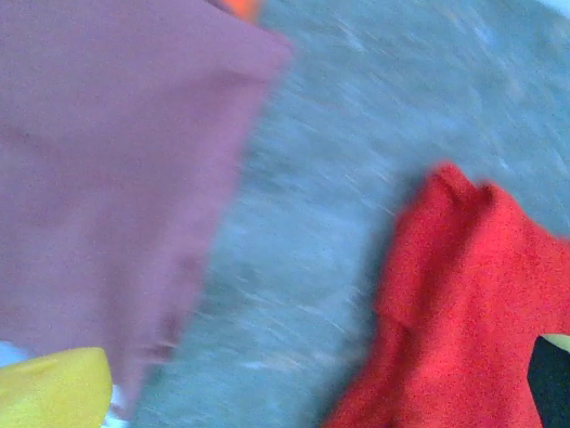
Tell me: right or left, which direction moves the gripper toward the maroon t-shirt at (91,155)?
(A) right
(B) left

B

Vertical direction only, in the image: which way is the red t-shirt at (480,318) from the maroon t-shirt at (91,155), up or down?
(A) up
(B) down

B

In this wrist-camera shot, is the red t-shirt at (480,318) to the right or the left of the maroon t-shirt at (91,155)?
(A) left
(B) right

B

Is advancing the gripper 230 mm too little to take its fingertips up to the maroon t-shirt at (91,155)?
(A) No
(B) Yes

A

